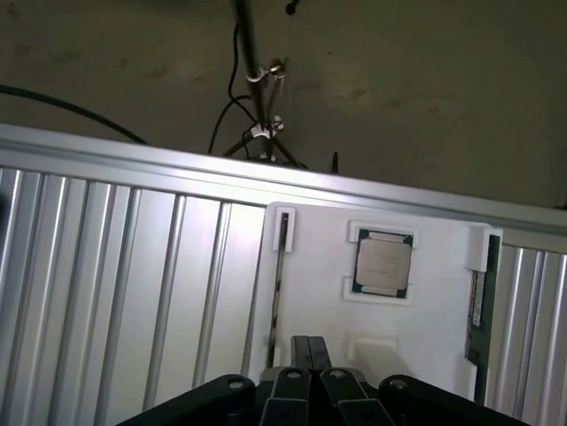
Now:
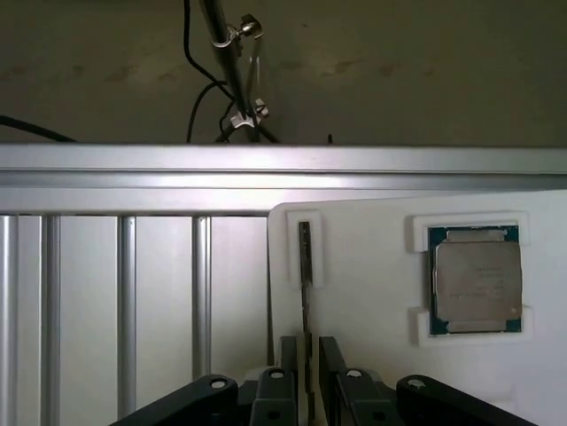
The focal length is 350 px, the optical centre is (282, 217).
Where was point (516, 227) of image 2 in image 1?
[411, 236]
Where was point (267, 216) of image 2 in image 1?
[265, 208]
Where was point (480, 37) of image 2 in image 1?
[484, 85]
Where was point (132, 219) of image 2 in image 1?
[183, 197]
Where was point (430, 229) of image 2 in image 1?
[360, 229]
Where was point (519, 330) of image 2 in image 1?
[404, 297]
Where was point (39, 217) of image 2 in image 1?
[126, 188]
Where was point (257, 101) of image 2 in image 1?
[275, 117]
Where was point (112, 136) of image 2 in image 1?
[144, 125]
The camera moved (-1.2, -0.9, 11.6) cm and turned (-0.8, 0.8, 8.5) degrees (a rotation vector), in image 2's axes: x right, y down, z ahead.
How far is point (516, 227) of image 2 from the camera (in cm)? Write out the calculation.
Same point in image 1: (411, 236)
Lens distortion: small
Corrected for the turn = (411, 236) rotated by (0.8, -0.8, -8.5) degrees = (406, 212)
Parallax in x = 406 - 516 = -110 px
Pixels from centre = 406 - 282 = 124 px
Depth = (focal length · move right - pixels from centre · move ahead) / parallax = (350 · (-1.2) - 124 · 11.6) / (-110) = (-420 - 1438.4) / (-110) = -1858.4 / (-110) = 16.9 cm
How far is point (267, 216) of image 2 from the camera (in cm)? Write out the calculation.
Same point in image 1: (265, 208)
Lens distortion: small
Corrected for the turn = (265, 208) rotated by (0.8, -0.8, -8.5) degrees = (259, 206)
Parallax in y = 206 - 216 = -10 px
Pixels from centre = 206 - 217 = -11 px
Depth = (focal length · move down - pixels from centre · move ahead) / parallax = (350 · (-0.9) - (-11) · 11.6) / (-10) = (-315 - (-127.6)) / (-10) = -187.4 / (-10) = 18.7 cm
